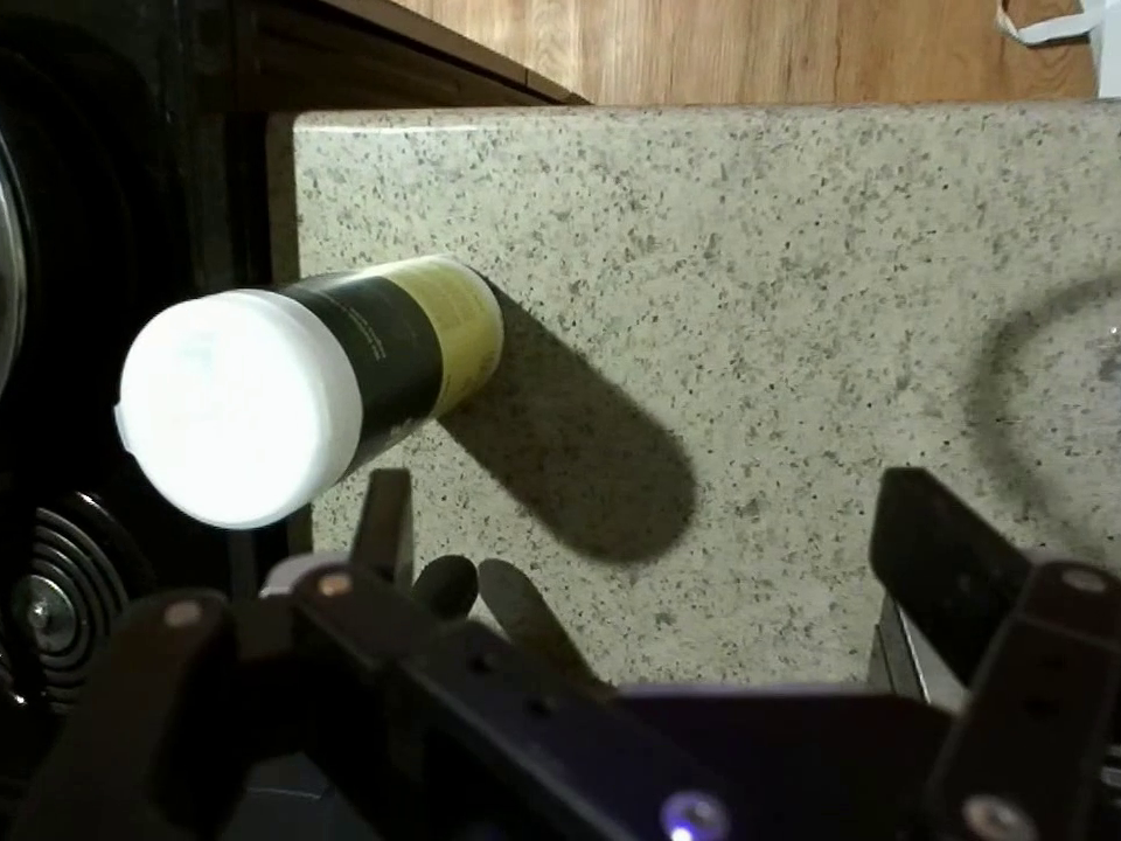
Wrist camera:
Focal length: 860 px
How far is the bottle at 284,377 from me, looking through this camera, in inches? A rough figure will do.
about 11in
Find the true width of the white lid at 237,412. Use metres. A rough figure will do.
about 0.08m
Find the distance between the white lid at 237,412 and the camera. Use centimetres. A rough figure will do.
about 29cm
